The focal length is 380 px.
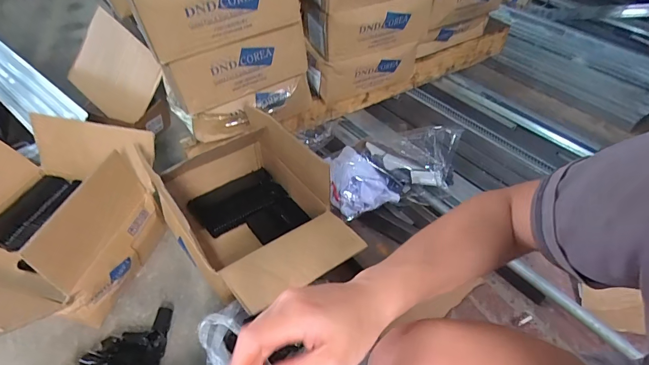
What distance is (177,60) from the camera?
0.743 metres

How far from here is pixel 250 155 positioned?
1.015m

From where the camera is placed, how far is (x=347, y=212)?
929 millimetres

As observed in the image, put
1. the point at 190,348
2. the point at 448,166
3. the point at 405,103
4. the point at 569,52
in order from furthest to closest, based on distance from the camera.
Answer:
the point at 569,52, the point at 405,103, the point at 448,166, the point at 190,348

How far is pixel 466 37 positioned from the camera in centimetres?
127.8

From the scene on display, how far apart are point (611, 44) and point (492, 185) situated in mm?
1208

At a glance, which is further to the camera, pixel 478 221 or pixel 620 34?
pixel 620 34

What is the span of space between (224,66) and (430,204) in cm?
57.3

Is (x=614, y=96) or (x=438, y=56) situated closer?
(x=438, y=56)

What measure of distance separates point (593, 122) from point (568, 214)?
3.962 ft

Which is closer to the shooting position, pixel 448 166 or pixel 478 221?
pixel 478 221

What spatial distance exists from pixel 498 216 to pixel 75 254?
0.705 meters

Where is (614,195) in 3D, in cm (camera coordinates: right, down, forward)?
(23.2, 1.0, 30.1)

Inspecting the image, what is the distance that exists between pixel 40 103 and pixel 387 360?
3.521ft

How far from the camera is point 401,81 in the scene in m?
1.202

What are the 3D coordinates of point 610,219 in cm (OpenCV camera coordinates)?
(23.1, 3.0, 30.6)

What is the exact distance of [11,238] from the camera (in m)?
0.804

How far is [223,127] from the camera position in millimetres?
918

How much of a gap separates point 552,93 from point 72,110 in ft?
5.294

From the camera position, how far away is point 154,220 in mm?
894

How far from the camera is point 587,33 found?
170.7 centimetres

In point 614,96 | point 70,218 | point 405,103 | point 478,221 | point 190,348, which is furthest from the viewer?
point 614,96

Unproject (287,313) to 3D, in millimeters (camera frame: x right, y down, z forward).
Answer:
(-28, 99, 285)
